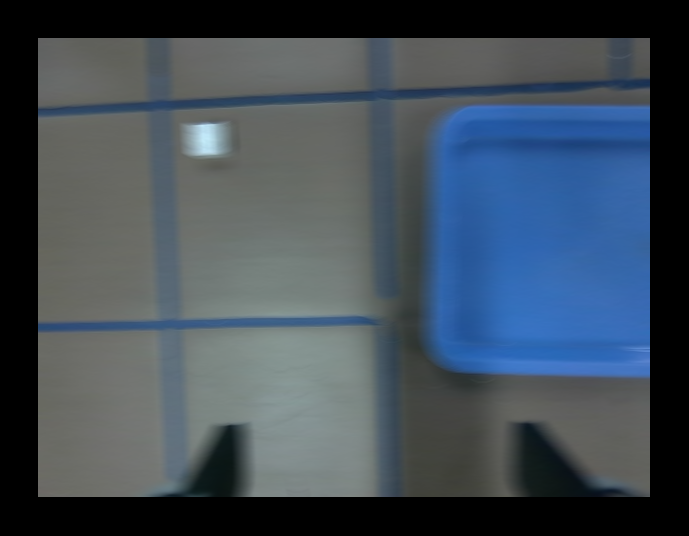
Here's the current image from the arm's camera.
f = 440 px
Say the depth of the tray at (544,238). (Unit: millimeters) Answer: Approximately 465 mm.
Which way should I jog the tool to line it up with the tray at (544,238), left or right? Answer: Right.
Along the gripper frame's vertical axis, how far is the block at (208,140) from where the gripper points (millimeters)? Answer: 161 mm up.
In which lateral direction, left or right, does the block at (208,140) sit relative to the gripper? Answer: Left.
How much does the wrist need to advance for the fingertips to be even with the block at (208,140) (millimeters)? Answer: Approximately 324 mm.
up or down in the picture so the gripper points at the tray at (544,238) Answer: Up.
